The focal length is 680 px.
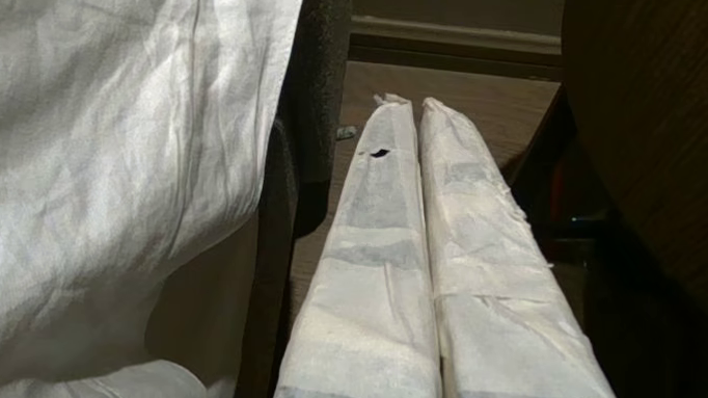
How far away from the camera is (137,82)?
0.197 m

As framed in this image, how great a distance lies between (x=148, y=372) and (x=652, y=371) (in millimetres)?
656

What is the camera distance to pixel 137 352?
0.239 metres

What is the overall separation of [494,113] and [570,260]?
210 mm

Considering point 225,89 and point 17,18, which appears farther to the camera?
point 225,89

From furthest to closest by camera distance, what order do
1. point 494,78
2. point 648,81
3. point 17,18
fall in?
point 494,78 > point 648,81 > point 17,18

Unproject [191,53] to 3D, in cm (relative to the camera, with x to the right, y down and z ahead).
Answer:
(-5.2, -4.6, 21.2)

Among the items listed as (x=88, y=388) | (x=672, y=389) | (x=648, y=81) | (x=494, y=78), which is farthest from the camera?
(x=494, y=78)

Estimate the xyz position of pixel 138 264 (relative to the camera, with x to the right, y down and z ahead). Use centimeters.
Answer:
(-6.0, 1.8, 18.9)

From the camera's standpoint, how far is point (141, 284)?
201 mm

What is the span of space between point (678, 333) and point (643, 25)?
1.839ft

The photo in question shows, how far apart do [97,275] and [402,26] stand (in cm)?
73.2

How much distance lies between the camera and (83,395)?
0.192 meters

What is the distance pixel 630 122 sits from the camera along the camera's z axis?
302 millimetres

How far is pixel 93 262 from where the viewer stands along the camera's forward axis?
6.76 inches

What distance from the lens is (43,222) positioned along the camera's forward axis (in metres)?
0.164

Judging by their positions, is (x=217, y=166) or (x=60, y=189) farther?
(x=217, y=166)

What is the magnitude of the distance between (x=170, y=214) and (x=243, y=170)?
3.9cm

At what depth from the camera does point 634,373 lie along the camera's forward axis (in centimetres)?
74.8

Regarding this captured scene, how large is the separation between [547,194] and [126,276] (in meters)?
0.562

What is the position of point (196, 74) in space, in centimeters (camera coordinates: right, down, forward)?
(-5.0, -4.0, 21.4)

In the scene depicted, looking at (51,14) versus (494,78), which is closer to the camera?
(51,14)

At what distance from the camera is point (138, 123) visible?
193 mm
